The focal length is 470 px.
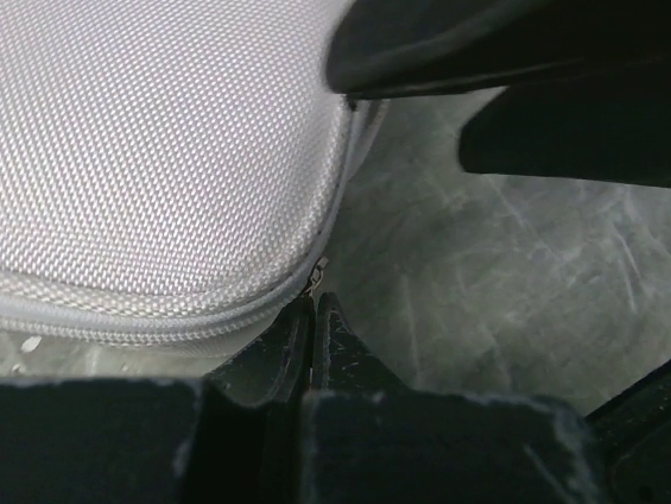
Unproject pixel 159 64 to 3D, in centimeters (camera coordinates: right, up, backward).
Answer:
(-4.1, 4.4, -10.8)

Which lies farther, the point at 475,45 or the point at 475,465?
the point at 475,45

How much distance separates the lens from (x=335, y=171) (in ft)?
0.36

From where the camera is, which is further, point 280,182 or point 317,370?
point 280,182

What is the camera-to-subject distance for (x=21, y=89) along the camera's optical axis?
0.10 m

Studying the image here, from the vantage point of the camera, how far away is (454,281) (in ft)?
0.65

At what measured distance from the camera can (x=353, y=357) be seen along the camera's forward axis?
3.59 inches

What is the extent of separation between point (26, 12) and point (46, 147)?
0.04m

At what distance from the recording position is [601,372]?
192 millimetres

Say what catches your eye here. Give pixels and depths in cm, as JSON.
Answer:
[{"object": "zipper", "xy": [139, 321], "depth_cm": 10.1}]

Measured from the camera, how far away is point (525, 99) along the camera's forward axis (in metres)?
0.12

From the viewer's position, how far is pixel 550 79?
0.07 meters

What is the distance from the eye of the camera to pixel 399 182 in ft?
0.69

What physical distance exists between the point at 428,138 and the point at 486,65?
154 millimetres

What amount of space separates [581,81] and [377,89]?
0.06m

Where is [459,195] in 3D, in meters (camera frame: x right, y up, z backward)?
(0.056, 0.025, -0.209)

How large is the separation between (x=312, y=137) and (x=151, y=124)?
37 millimetres

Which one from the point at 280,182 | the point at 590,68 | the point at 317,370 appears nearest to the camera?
the point at 590,68
